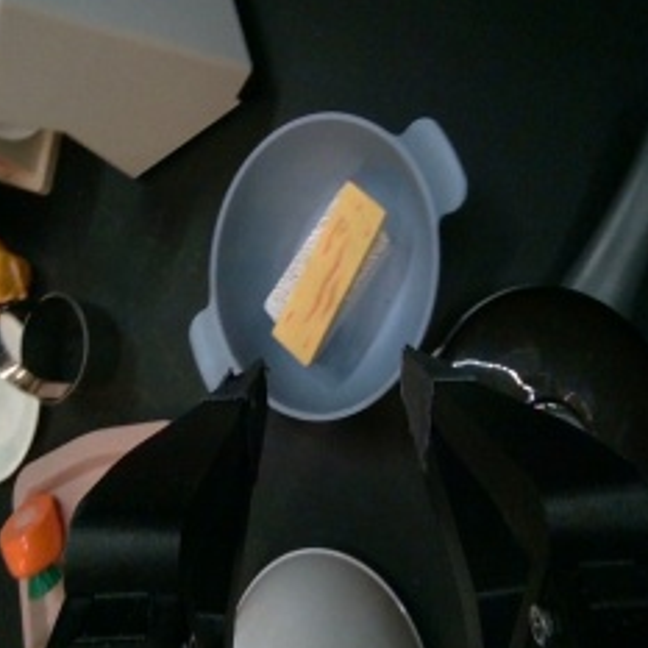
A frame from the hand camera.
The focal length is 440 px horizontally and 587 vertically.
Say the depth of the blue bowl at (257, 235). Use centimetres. 25.9 cm
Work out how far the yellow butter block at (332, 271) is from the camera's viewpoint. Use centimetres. 23.6 cm
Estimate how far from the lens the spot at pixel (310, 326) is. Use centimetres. 23.7 cm
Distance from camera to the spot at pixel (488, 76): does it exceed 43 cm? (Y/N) N
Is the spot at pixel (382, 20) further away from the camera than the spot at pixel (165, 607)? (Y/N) Y
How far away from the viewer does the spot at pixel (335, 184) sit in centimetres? 26.1 cm
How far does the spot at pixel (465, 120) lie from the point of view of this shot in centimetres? 26.1 cm
